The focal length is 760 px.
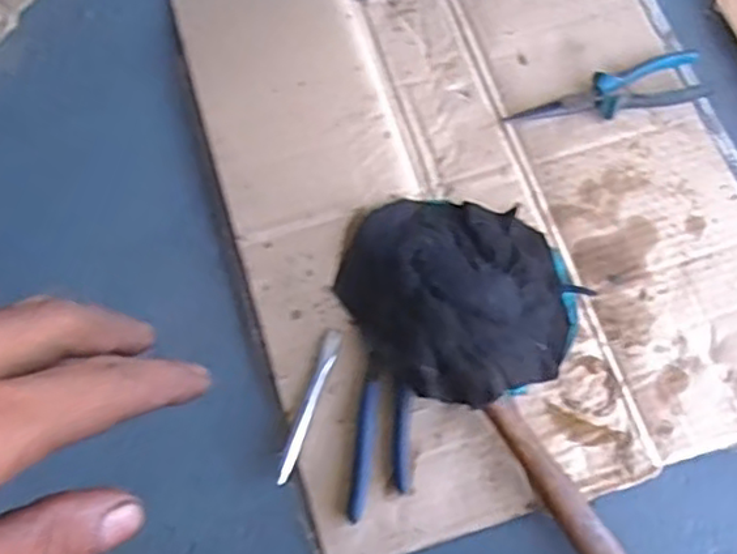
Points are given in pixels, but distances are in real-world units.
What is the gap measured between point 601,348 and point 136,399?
483mm

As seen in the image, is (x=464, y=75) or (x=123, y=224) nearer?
(x=123, y=224)

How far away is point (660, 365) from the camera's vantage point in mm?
625

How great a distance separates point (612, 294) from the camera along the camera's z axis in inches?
25.48

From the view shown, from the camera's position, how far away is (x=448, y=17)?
2.485 feet

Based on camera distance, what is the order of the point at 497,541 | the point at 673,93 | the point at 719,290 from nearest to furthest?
the point at 497,541, the point at 719,290, the point at 673,93

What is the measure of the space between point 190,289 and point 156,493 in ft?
0.55

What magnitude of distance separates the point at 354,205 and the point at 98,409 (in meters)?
0.48

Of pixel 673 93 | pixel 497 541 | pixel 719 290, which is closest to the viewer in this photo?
pixel 497 541

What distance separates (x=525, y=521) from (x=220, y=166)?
1.300 feet

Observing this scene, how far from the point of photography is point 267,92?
0.71 metres

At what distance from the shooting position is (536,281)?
645 mm

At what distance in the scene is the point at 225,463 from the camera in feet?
2.01

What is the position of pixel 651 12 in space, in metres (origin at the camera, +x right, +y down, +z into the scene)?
(0.279, -0.261, 0.754)

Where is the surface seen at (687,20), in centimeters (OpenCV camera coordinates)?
(32.1, -25.8, 76.8)

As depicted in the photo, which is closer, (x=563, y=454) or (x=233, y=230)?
(x=563, y=454)

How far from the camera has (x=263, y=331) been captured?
64.3cm

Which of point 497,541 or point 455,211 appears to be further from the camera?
point 455,211

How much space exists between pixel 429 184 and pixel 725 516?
1.197 feet

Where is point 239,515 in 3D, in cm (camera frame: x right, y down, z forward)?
(-10.1, 18.7, 60.1)

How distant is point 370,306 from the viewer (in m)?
0.63

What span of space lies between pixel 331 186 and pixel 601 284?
25.0 cm

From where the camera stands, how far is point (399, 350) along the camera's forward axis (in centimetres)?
60.4
